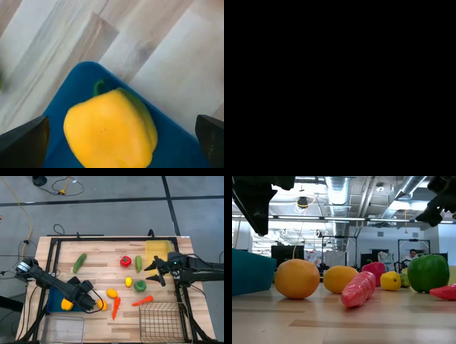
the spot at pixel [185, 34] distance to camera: 21.3 cm
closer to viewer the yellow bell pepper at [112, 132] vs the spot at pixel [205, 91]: The yellow bell pepper at [112, 132]
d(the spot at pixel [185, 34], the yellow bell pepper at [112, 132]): 13.1 cm
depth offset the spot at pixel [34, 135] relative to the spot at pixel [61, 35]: -15.9 cm
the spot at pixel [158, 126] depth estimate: 21.8 cm
